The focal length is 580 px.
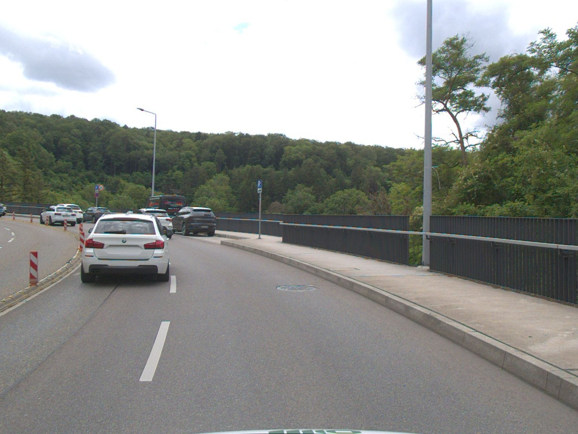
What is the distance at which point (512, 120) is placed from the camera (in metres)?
23.0

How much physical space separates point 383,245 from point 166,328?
10710 mm

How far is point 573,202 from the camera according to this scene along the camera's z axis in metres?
13.9

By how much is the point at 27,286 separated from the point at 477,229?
31.1 feet

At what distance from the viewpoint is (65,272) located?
46.3 feet

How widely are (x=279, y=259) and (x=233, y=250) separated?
454 centimetres

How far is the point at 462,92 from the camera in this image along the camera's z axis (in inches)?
1048

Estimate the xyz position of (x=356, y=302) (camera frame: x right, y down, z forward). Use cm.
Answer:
(118, 144, 1033)

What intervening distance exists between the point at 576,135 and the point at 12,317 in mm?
14193

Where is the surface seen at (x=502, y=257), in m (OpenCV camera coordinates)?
(4.16, 0.75, 11.39)

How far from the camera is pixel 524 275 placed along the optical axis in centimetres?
1062

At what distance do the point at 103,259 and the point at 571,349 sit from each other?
8.39 metres

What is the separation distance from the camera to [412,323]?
27.4ft

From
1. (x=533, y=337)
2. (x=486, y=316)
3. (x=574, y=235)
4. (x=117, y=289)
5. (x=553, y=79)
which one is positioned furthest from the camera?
(x=553, y=79)

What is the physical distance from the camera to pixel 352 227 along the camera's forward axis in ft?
65.2

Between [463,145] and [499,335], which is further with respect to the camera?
[463,145]

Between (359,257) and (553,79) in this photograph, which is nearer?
(359,257)

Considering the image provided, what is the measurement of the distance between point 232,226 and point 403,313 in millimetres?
33749

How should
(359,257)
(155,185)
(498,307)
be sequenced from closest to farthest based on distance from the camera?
1. (498,307)
2. (359,257)
3. (155,185)

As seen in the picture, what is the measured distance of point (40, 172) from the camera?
253 ft

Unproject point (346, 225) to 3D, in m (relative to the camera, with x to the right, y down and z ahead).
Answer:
(2.07, 0.29, 20.84)

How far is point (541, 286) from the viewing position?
33.1 ft

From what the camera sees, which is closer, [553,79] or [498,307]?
[498,307]
